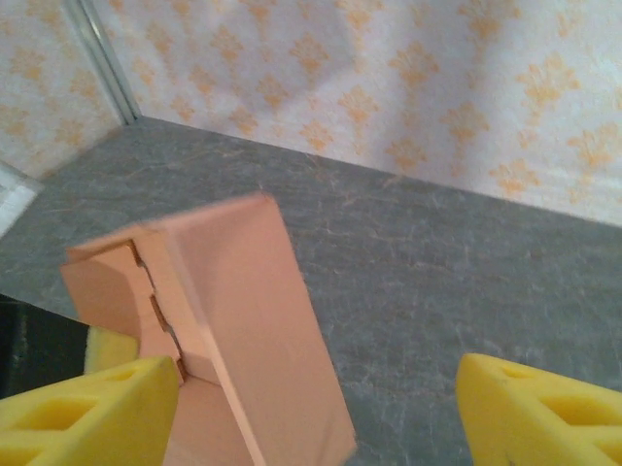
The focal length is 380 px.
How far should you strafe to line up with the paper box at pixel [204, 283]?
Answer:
1.4 inches left
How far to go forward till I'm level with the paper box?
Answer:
1.2 inches
